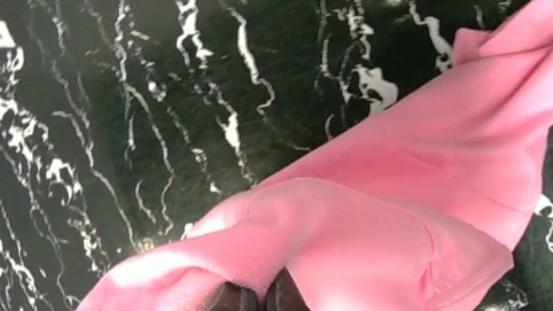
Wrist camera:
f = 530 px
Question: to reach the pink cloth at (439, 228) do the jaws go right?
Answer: yep

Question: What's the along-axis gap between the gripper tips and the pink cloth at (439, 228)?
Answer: Around 6.2 centimeters to go.

